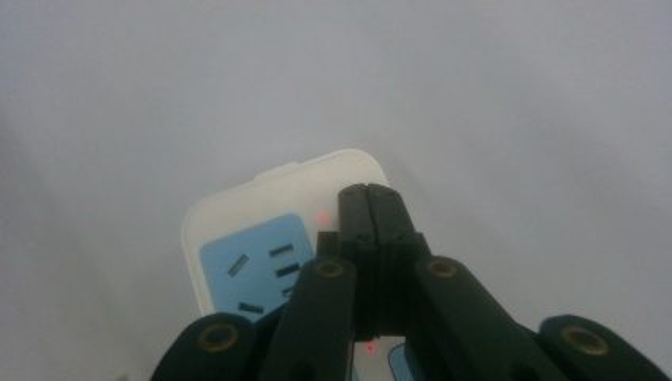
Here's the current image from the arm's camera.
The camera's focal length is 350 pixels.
Question: Give me the range from the camera to the strip located at <262, 207>. Answer in centimetres. Round it. Answer in JSON.
Answer: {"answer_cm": 11}

Question: How far off is point <184, 165> from point <357, 186> in centimetres? Round it. Answer in JSON.
Answer: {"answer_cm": 8}

